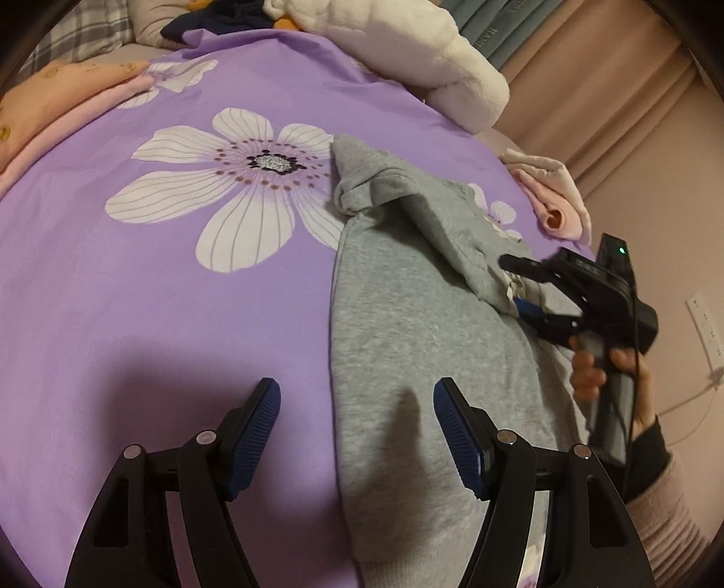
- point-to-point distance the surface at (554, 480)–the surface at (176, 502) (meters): 0.13
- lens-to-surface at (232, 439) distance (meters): 0.07
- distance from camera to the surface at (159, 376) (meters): 0.10
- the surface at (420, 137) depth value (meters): 0.41
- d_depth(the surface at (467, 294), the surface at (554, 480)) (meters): 0.17
